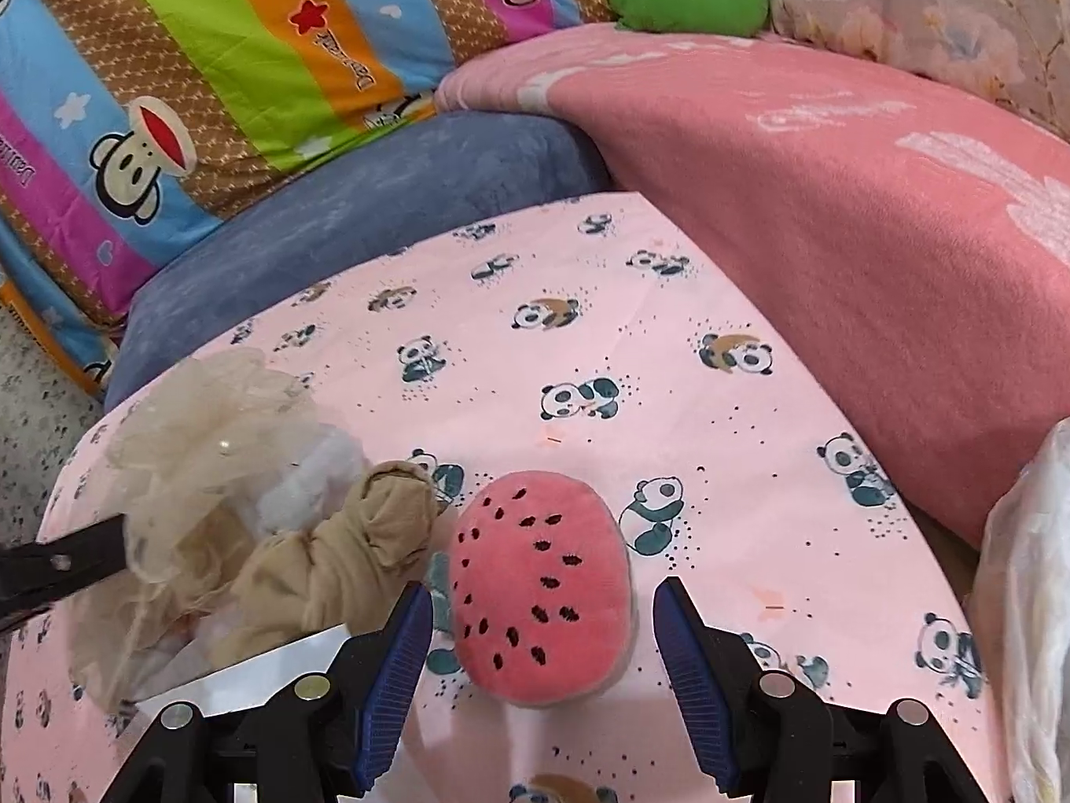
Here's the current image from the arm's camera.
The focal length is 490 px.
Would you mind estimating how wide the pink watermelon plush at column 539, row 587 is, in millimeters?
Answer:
approximately 53mm
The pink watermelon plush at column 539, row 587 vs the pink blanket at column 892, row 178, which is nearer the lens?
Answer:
the pink watermelon plush
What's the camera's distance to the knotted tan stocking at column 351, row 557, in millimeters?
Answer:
approximately 146mm
